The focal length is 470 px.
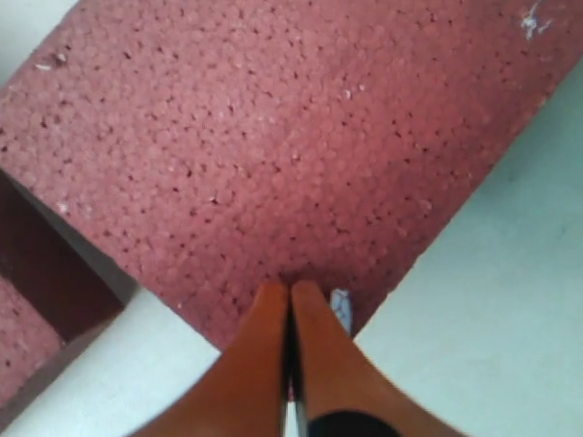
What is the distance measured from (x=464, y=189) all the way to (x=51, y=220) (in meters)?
0.146

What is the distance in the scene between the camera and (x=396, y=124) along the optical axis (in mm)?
120

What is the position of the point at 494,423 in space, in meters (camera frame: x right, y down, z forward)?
(0.074, 0.074, 0.180)

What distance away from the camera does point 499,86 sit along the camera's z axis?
0.396 feet

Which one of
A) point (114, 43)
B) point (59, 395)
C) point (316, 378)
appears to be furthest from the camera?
point (59, 395)

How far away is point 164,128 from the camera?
0.388 ft

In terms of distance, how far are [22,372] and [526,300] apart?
16.8 cm

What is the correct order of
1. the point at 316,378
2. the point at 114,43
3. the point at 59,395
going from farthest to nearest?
1. the point at 59,395
2. the point at 114,43
3. the point at 316,378

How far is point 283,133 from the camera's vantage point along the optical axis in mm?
119

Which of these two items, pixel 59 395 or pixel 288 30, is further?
pixel 59 395

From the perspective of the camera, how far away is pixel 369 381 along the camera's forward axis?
0.246 feet

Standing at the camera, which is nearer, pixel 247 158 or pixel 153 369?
pixel 247 158

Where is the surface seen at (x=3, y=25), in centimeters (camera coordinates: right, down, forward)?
(-11.1, -7.5, 17.9)

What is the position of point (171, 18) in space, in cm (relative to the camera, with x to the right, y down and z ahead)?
(-3.0, -5.0, 11.7)

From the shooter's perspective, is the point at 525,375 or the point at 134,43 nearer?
the point at 134,43

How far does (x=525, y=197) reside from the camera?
0.597 feet

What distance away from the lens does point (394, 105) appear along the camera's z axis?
12.0cm

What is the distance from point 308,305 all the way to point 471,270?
10.3 cm

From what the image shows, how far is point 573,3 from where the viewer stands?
0.397 feet

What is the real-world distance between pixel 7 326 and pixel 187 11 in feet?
0.321

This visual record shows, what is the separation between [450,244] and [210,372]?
127mm

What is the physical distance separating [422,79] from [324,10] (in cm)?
3.0

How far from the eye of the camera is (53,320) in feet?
0.441
